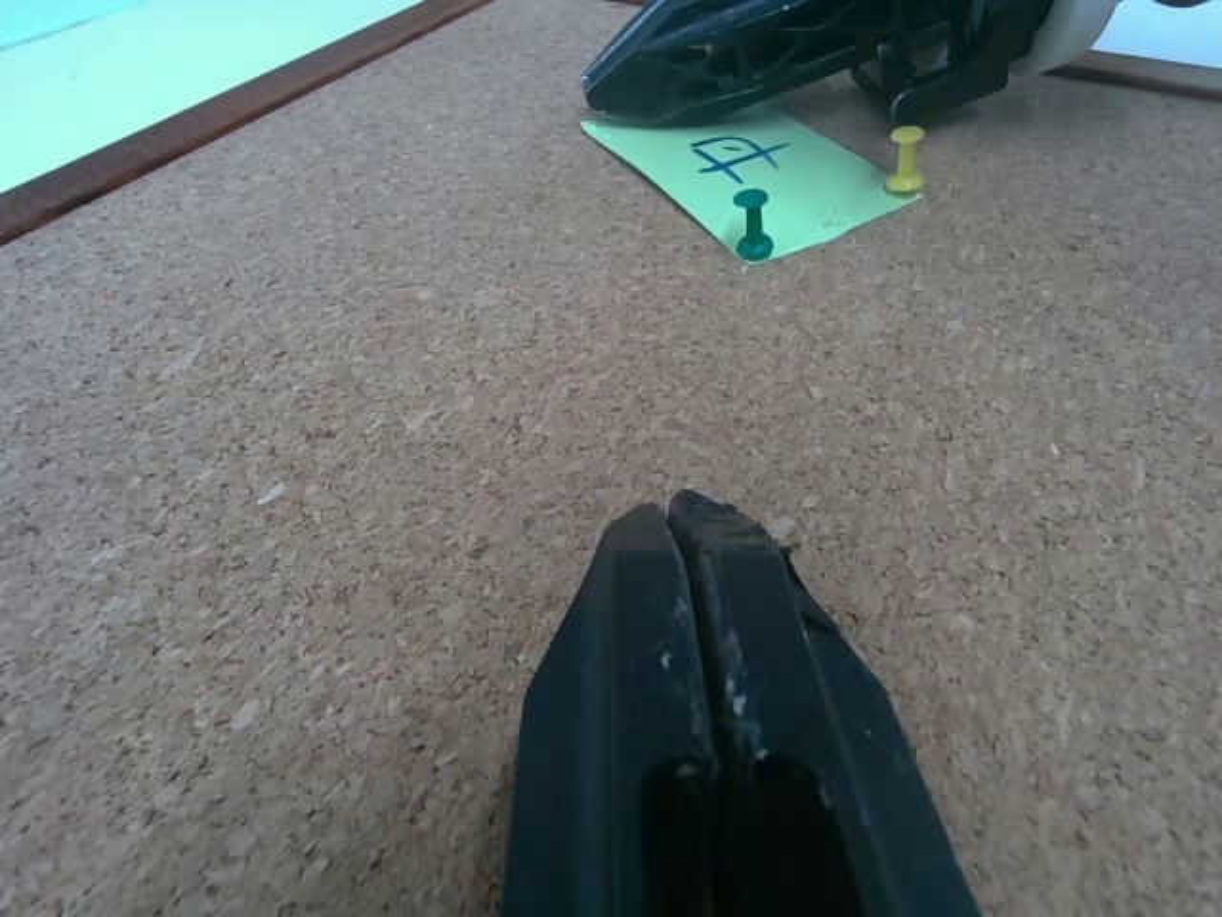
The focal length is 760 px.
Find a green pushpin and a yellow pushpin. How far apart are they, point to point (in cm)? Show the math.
Green pushpin: pixel (753, 224), depth ≈ 15.3 cm
Yellow pushpin: pixel (907, 159), depth ≈ 16.7 cm
Offset across the image ≈ 4.2 cm
Depth offset = 16.7 − 15.3 = 1.4 cm
Straight-line distance = √(offset across the image² + depth offset²) = √(4.2² + 1.4²) = 4.4 cm
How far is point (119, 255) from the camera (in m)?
0.161
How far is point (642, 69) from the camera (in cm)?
18.5
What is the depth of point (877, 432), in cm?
12.1
